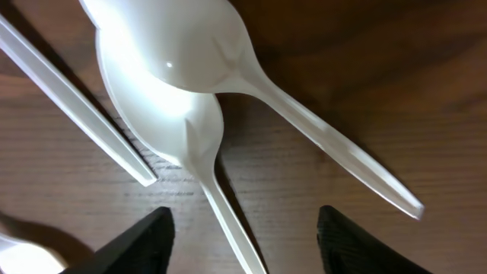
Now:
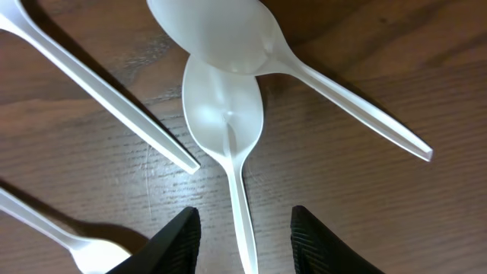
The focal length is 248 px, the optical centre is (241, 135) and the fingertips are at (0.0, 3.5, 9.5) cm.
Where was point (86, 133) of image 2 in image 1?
[23, 118]
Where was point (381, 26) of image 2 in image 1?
[399, 50]
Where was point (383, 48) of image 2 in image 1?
[395, 78]
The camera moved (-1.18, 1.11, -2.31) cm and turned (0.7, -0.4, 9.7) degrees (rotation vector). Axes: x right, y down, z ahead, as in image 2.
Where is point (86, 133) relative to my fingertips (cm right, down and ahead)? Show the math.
Same point in image 1: (23, 118)
Lens distortion: small
Corrected for the turn = (23, 118) rotated by (-0.7, 0.4, -9.7) degrees = (27, 158)
Disparity in x = 27 - 86 = -59 px
Pixels from centre = 27 - 241 = -214 px
Depth = (focal length · move right - pixels from centre · move ahead) / disparity = (248 · (-1.18) - (-214) · (-2.31)) / (-59) = (-292.64 - 494.34) / (-59) = -786.98 / (-59) = 13.3 cm
Right of the camera = (x - centre x) · depth / focal length = (86 - 241) · 13.3 / 248 = -8.3 cm
Down from the camera = (y - centre y) · depth / focal length = (133 - 135) · 13.3 / 248 = -0.1 cm
Offset = (right, down, depth) - fingertips = (-8.3, -0.1, 13.3) - (0.0, 3.5, 9.5) = (-8.3, -3.6, 3.8) cm
Between the fingers? no
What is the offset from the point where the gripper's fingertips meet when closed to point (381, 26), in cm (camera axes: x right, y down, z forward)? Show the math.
Same point in image 1: (399, 50)
Lens distortion: small
Corrected for the turn = (399, 50) rotated by (-0.7, 0.4, -9.7) degrees = (384, 28)
Disparity in x = 384 - 381 = 3 px, too small to triangulate
Depth by eye ≈ 11.5 cm
Right of the camera ≈ 6.6 cm
Down from the camera ≈ -5.2 cm
Offset = (right, down, depth) - fingertips = (6.6, -5.2, 11.5) - (0.0, 3.5, 9.5) = (6.6, -8.7, 2.0) cm
Between the fingers? no
